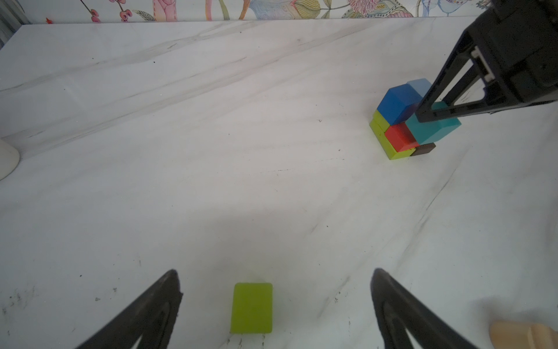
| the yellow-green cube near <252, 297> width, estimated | 2.9 cm |
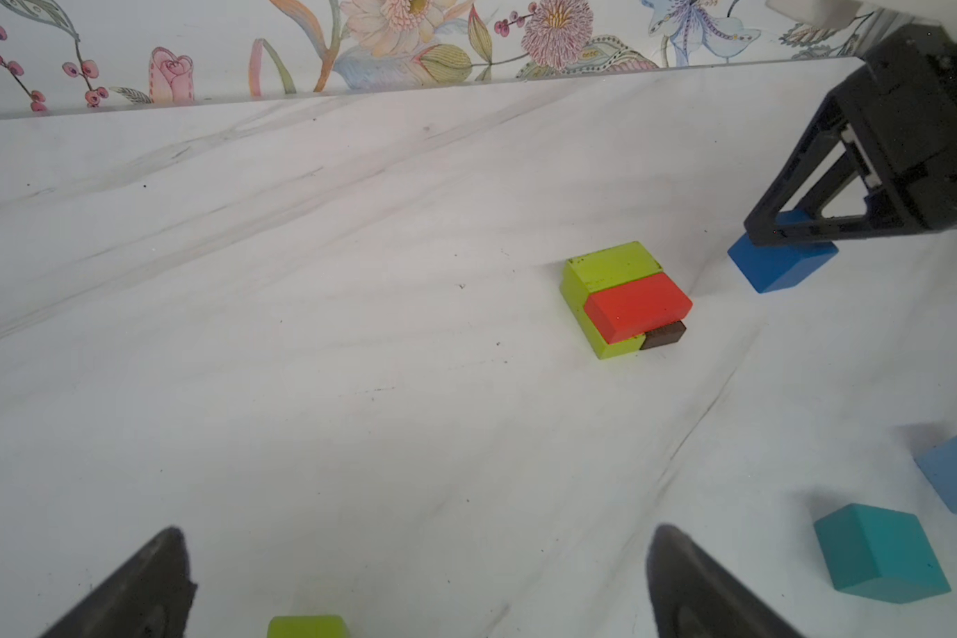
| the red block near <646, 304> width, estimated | 3.2 cm |
